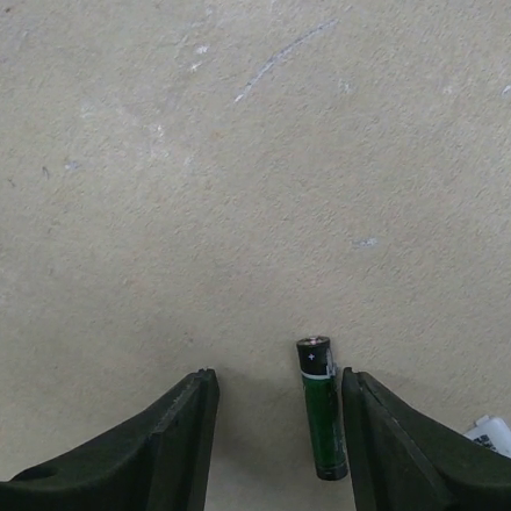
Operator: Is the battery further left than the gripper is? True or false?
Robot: false
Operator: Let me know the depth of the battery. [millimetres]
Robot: about 145 mm
